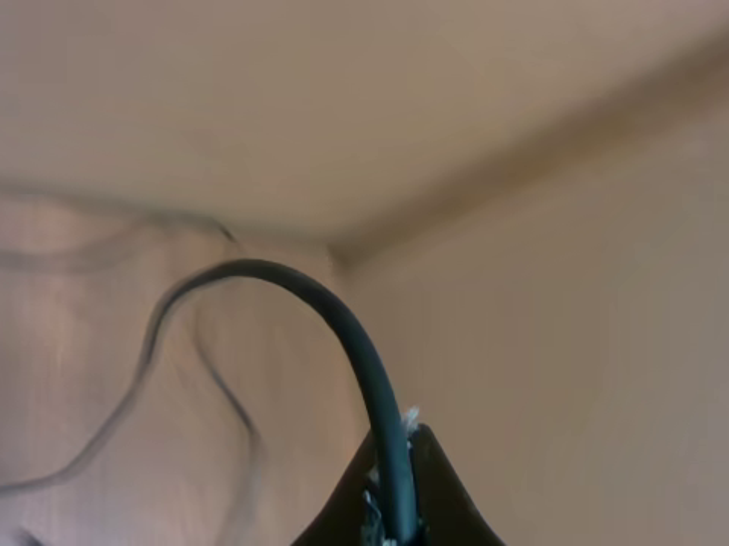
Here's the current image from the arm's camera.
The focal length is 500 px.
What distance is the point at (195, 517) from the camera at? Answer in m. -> ~0.554 metres
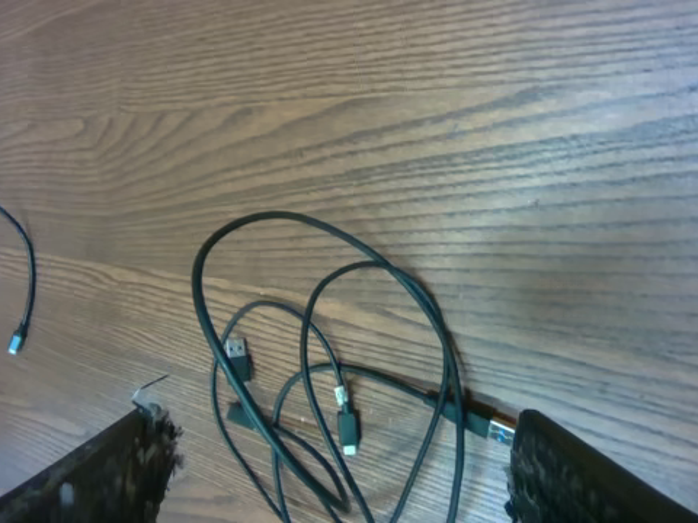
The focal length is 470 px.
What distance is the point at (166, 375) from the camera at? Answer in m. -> ~0.378 metres
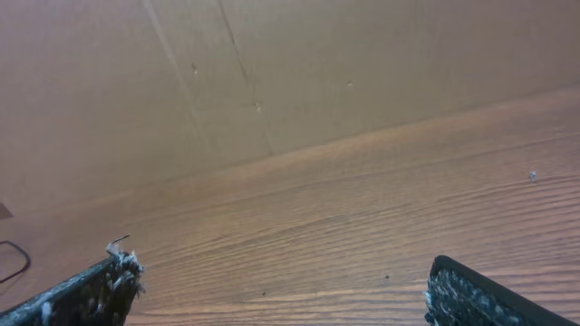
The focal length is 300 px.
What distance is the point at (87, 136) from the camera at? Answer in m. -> ~0.702 metres
